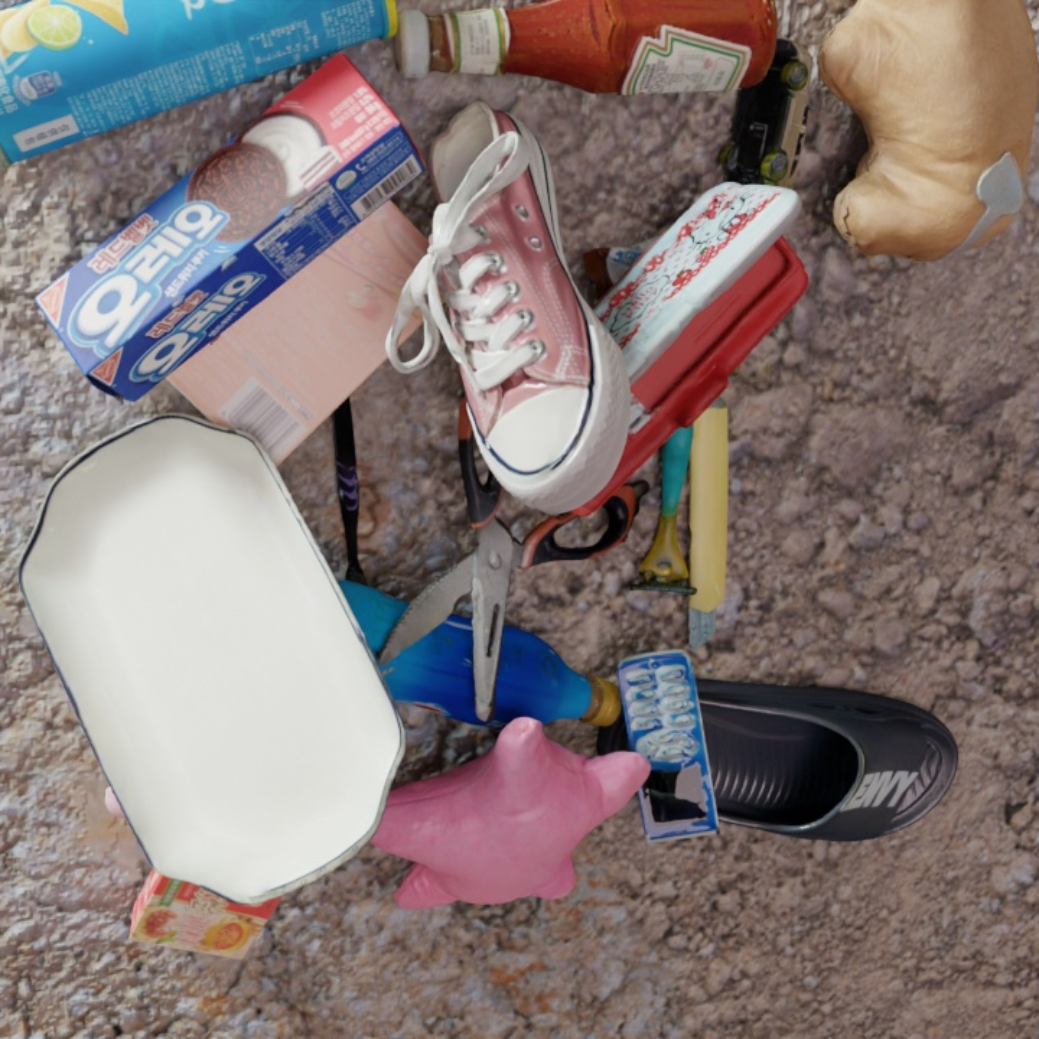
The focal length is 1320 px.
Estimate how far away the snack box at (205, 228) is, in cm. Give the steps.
Opposite edges: (73, 360), (389, 105)
Physical size parallel to the image plane ~ 21.1 cm
Apparent size = sqrt((389 - 73)**2 + (360 - 105)**2) = 406 px
Depth = focal length * physical size / apparent size = 1320 * 21.1 / 406 = 68.6 cm
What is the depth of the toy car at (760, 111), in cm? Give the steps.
Opposite edges: (791, 42), (751, 184)
Physical size parallel to the image plane ~ 8.6 cm
Apparent size = sqrt((791 - 751)**2 + (184 - 42)**2) = 148 px
Depth = focal length * physical size / apparent size = 1320 * 8.6 / 148 = 76.7 cm
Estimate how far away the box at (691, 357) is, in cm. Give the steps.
Opposite edges: (804, 271), (574, 514)
Physical size parallel to the image plane ~ 18.6 cm
Apparent size = sqrt((804 - 574)**2 + (514 - 271)**2) = 335 px
Depth = focal length * physical size / apparent size = 1320 * 18.6 / 335 = 73.3 cm
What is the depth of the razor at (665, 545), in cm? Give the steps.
Opposite edges: (677, 429), (676, 593)
Physical size parallel to the image plane ~ 10.3 cm
Apparent size = sqrt((677 - 676)**2 + (593 - 429)**2) = 164 px
Depth = focal length * physical size / apparent size = 1320 * 10.3 / 164 = 82.9 cm
